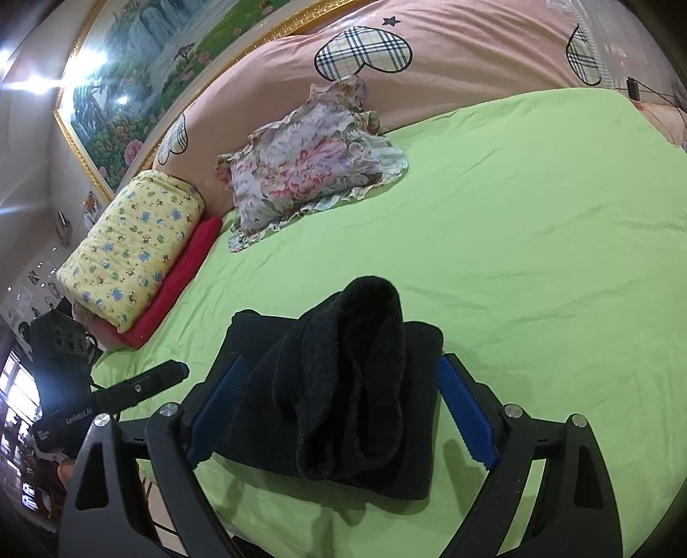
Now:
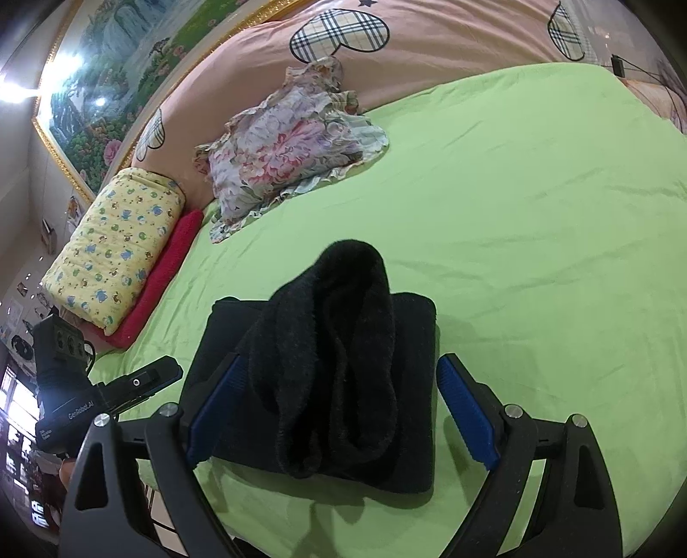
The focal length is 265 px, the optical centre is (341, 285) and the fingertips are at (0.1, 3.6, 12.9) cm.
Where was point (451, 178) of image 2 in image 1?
[465, 207]
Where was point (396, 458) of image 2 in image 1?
[398, 468]
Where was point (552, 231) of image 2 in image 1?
[557, 266]
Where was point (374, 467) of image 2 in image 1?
[377, 475]
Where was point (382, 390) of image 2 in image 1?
[391, 409]
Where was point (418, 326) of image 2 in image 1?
[426, 354]
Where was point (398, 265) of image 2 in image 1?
[410, 291]
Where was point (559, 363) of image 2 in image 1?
[551, 392]
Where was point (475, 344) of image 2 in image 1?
[476, 371]
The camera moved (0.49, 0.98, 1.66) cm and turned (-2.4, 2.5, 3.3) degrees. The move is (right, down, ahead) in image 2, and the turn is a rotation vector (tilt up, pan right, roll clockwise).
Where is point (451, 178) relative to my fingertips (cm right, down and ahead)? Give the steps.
Same point in image 1: (465, 207)
Lens distortion: too large to triangulate
Depth by eye ≈ 27.6 cm
Right of the camera ≈ 13.0 cm
Down from the camera ≈ -12.6 cm
From the fingertips = (right, down, depth) - fingertips = (13.0, -12.6, 27.6) - (0.1, 3.6, 12.9) = (12.9, -16.2, 14.7) cm
If I closed now, would that point be between the fingertips? no
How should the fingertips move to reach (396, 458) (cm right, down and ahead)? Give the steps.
Same point in image 1: (398, 468)
Lens distortion: too large to triangulate
Depth by eye ≈ 11.2 cm
Right of the camera ≈ 2.8 cm
Down from the camera ≈ 8.8 cm
From the fingertips = (right, down, depth) - fingertips = (2.8, 8.8, 11.2) - (0.1, 3.6, 12.9) = (2.7, 5.2, -1.7) cm
If I closed now, would that point be between the fingertips? no
